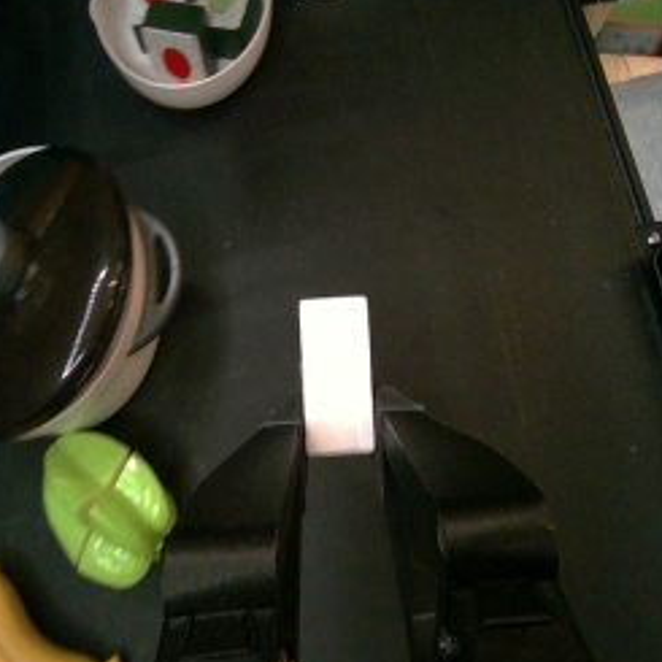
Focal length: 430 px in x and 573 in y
**Question:** please estimate depth for the spot at pixel column 47, row 512
**Answer:** 22.2 cm.

**Question:** Determine whether the spot at pixel column 612, row 612 is positioned at a distance of less than 10 cm from the camera. Answer yes or no.
**Answer:** No.

**Question:** Is the spot at pixel column 309, row 622 more than 58 cm from where the picture was taken? Answer yes or no.
**Answer:** No.

**Question:** The spot at pixel column 617, row 136 — depth?
**Answer:** 29.1 cm.

**Question:** Quick one: depth of the spot at pixel column 201, row 28?
**Answer:** 26.7 cm.

**Question:** How much distance lies between the spot at pixel column 333, row 125 and the spot at pixel column 617, row 136, point to point?
**Answer:** 19.5 cm.

